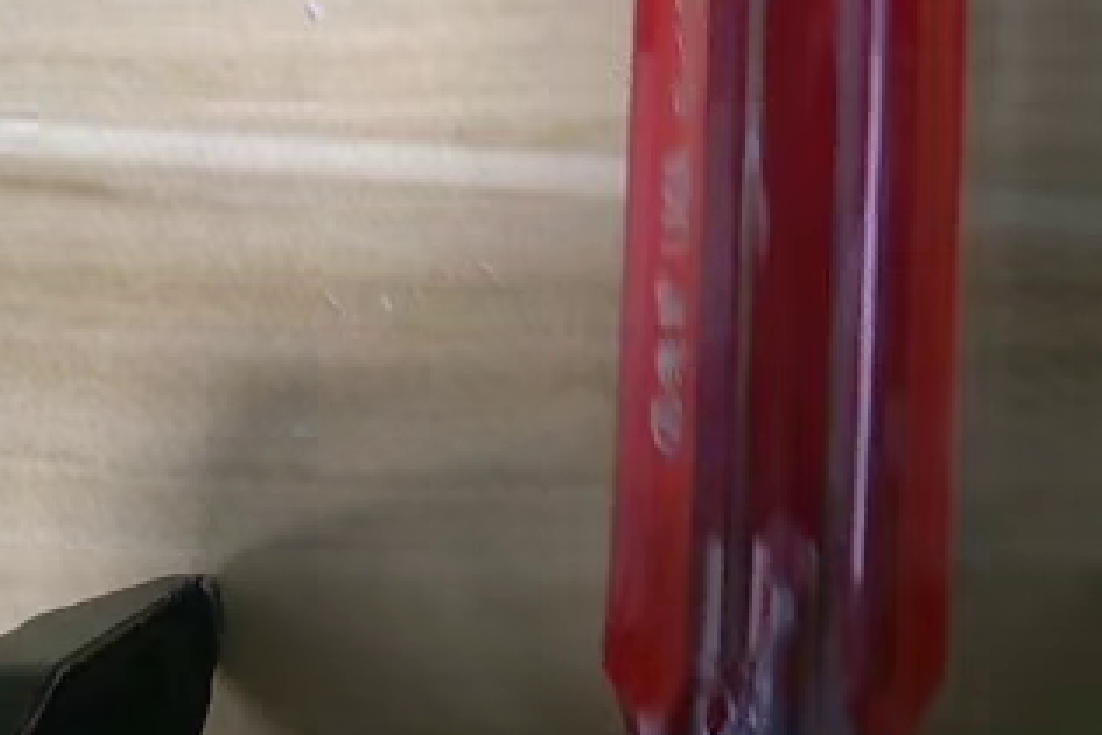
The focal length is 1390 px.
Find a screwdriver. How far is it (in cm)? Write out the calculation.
Position in the image: (795, 92)
Opposite edges: (613, 541), (945, 554)
Apparent size = sqrt((945 - 613)^2 + (554 - 541)^2) = 332 px
Actual size ≈ 2.2 cm
Distance = focal length * actual size / apparent size = 1390 * 2.2 / 332 = 9.2 cm
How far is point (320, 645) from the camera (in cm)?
10.3
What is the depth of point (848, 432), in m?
0.087
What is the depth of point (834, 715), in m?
0.085
